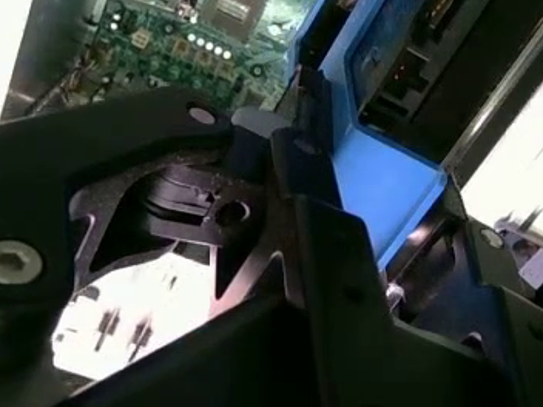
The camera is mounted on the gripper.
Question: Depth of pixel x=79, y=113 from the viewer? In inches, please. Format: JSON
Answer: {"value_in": 3.7}

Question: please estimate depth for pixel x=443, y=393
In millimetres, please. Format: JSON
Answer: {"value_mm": 80}

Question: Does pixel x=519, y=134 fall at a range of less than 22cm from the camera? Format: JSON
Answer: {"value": false}

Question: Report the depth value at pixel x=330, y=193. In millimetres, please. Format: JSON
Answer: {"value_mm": 105}

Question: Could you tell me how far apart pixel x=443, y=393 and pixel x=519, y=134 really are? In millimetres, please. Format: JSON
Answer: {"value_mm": 489}

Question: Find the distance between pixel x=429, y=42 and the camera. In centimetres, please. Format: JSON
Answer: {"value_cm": 12.4}

